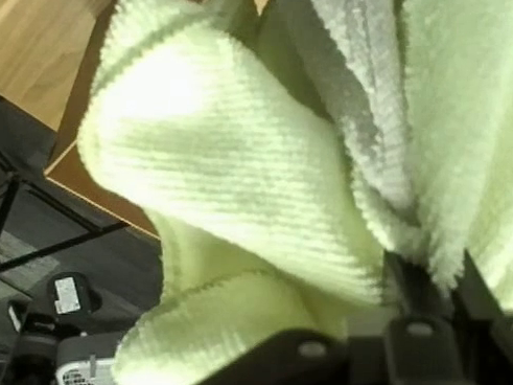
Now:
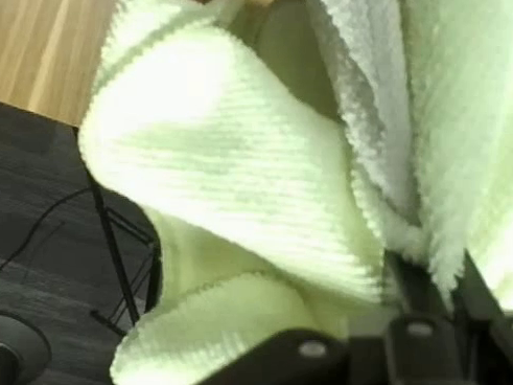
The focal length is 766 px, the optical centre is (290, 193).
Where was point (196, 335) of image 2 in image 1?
moved
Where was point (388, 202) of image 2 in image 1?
moved
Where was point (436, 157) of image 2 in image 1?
moved
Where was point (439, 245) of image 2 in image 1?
moved
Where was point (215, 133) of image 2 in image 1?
moved
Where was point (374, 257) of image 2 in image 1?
moved
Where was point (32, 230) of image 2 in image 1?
out of view
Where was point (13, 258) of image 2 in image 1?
out of view
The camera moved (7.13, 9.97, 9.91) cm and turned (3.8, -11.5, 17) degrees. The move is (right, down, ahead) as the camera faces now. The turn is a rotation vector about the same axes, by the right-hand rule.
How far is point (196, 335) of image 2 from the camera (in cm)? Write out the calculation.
In image 1: it moved, so can't triangulate
Estimated depth ≈ 15.5 cm
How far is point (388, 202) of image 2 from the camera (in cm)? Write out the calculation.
In image 1: it moved, so can't triangulate
Estimated depth ≈ 15.6 cm
